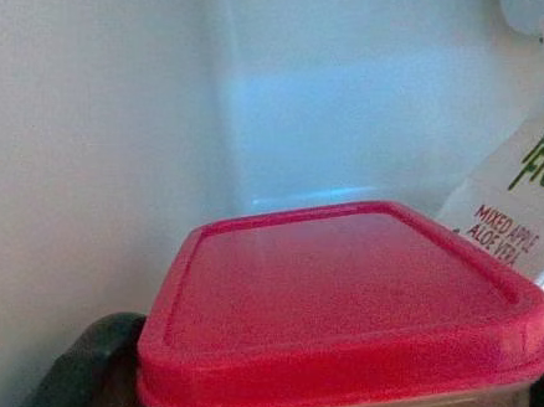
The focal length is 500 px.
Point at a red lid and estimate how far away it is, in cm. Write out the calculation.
Position in the image: (345, 304)
Edges: (143, 330), (529, 282)
Size in the image = √((529 - 143)² + (330 - 282)²) = 389 px
True size ≈ 5.9 cm
Depth = focal length · true size / size in the image = 500 · 5.9 / 389 = 7.6 cm
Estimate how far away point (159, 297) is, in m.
0.091
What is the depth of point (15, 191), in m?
0.080
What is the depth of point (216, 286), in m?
0.094
